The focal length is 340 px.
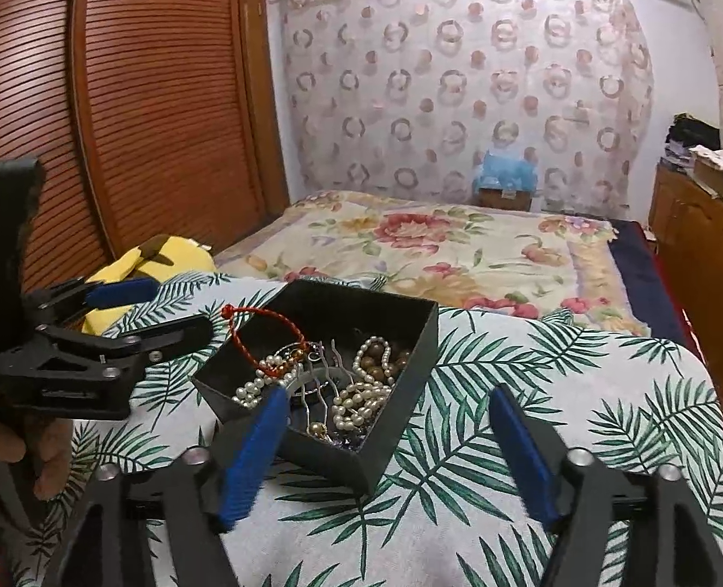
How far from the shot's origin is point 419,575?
0.416 ft

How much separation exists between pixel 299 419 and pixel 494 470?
135 mm

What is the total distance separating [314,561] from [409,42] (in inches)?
85.76

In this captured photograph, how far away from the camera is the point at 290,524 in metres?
0.161

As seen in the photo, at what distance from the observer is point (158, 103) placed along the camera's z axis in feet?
2.591

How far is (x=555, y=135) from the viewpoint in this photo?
5.047ft

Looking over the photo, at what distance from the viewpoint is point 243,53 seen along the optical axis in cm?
103.7

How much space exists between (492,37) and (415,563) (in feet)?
7.004

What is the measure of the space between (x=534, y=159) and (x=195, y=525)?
6.902 feet

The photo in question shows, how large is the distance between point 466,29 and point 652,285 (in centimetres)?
165.8

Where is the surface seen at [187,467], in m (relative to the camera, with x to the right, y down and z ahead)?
(-0.043, 0.041, 0.066)

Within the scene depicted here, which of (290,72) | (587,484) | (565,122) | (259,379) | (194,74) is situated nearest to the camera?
(587,484)

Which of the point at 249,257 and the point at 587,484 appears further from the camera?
the point at 249,257

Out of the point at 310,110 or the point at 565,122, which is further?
the point at 310,110

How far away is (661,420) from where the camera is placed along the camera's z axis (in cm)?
16.0

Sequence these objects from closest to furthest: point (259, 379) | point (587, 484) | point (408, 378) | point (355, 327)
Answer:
point (587, 484) → point (408, 378) → point (259, 379) → point (355, 327)

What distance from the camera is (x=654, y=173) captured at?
4.392 ft

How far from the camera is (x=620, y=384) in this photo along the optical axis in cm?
19.7

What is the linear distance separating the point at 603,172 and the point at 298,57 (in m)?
2.045

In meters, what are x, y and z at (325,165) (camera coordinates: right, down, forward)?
(-0.258, -0.885, 2.198)

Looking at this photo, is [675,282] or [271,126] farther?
[271,126]

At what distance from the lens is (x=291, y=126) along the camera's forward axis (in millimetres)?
2116

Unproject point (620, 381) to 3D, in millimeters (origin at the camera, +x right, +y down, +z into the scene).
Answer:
(203, 69, 200)
